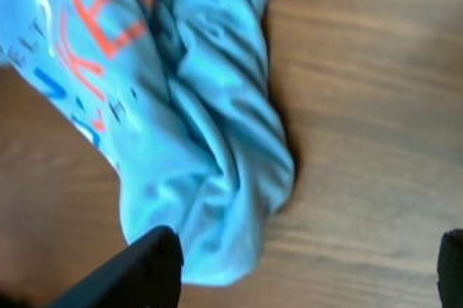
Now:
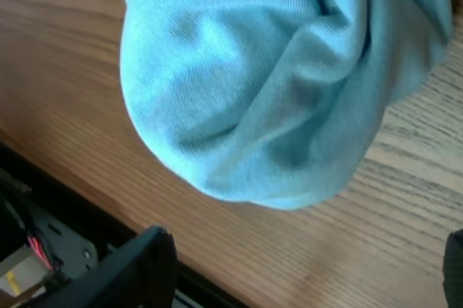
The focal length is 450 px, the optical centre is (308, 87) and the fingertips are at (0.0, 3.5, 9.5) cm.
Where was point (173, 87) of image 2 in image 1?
[148, 222]
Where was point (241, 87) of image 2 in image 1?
[180, 214]
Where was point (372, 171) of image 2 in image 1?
[285, 259]
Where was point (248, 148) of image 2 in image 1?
[189, 245]
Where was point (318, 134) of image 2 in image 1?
[224, 232]
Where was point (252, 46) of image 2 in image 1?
[184, 193]
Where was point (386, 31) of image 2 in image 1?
[246, 172]
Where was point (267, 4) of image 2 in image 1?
[189, 172]
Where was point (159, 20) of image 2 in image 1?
[137, 189]
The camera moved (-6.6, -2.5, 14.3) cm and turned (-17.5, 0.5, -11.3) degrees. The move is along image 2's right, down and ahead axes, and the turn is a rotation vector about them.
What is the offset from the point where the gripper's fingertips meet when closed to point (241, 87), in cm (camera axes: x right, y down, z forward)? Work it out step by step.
Match in image 1: (180, 214)
Lens distortion: small
Corrected for the turn = (180, 214) rotated by (17.5, -0.5, 11.3) degrees = (171, 47)
Disparity in x = 171 − 241 = -70 px
Pixels from centre = 171 − 308 = -137 px
Depth = (focal length × move right − pixels from centre × move ahead) / disparity = (450 × (-6.6) − (-137) × 14.3) / (-70) = (-2970 − (-1959.1)) / (-70) = -1010.9 / (-70) = 14.4 cm
Right of the camera = (x − centre x) × depth / focal length = (241 − 308) × 14.4 / 450 = -2.1 cm
Down from the camera = (y − centre y) × depth / focal length = (87 − 87) × 14.4 / 450 = 0.0 cm
From the fingertips = (right, down, depth) − fingertips = (-2.1, 0.0, 14.4) − (0.0, 3.5, 9.5) = (-2.1, -3.5, 4.9) cm
Between the fingers? no
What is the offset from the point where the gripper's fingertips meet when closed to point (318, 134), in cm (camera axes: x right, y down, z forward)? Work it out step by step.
Match in image 1: (224, 232)
Lens distortion: small
Corrected for the turn = (224, 232) rotated by (17.5, -0.5, 11.3) degrees = (211, 72)
Disparity in x = 211 − 318 = -107 px
Pixels from centre = 211 − 308 = -97 px
Depth = (focal length × move right − pixels from centre × move ahead) / disparity = (450 × (-6.6) − (-97) × 14.3) / (-107) = (-2970 − (-1387.1)) / (-107) = -1582.9 / (-107) = 14.8 cm
Right of the camera = (x − centre x) × depth / focal length = (318 − 308) × 14.8 / 450 = 0.3 cm
Down from the camera = (y − centre y) × depth / focal length = (134 − 87) × 14.8 / 450 = 1.5 cm
From the fingertips = (right, down, depth) − fingertips = (0.3, 1.5, 14.8) − (0.0, 3.5, 9.5) = (0.3, -2.0, 5.3) cm
Between the fingers? no
